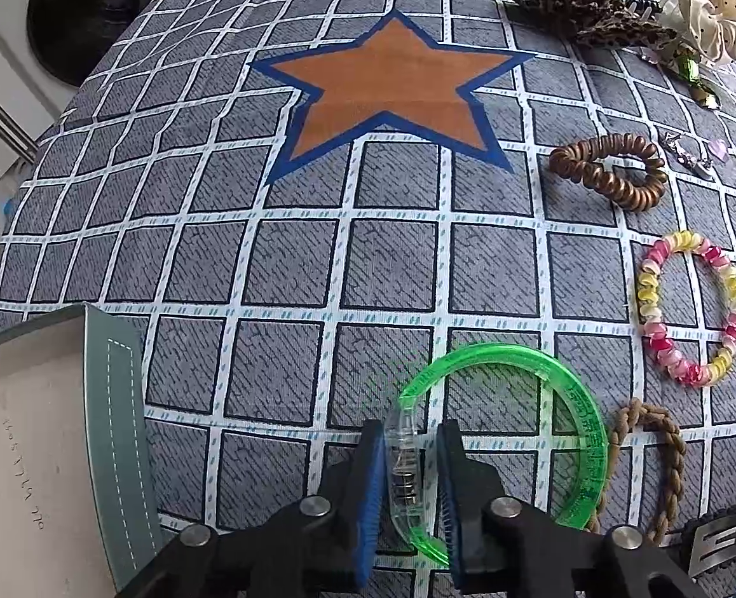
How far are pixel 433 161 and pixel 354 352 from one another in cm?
9.0

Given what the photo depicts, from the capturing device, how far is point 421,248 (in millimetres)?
148

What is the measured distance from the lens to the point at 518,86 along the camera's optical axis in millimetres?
180

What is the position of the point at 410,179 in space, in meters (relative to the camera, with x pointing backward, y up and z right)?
(-0.161, 0.051, 0.017)

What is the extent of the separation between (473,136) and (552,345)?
102mm

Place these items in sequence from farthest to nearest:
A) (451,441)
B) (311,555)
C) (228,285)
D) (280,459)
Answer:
(228,285) → (280,459) → (451,441) → (311,555)

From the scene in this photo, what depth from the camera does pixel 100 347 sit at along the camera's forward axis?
0.386 ft

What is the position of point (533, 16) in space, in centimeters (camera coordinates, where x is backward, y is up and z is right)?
(-20.1, 19.8, 10.5)

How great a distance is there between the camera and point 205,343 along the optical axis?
5.68 inches

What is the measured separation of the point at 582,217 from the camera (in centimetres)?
14.8

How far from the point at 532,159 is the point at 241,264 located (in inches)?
5.34

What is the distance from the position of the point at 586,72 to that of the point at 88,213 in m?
0.306

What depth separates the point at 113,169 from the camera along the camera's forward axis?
0.627 feet

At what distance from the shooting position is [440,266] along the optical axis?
0.145 meters

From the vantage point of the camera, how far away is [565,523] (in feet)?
0.346

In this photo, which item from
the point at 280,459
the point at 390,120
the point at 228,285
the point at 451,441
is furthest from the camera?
the point at 390,120

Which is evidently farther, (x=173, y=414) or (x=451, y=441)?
(x=173, y=414)

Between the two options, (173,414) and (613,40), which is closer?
(173,414)

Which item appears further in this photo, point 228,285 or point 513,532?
point 228,285

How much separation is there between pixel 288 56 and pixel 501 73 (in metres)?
0.125

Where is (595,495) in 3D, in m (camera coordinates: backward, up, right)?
(-0.105, -0.066, 0.077)

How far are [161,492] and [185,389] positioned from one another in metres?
0.044

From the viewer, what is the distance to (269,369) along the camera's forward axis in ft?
0.453
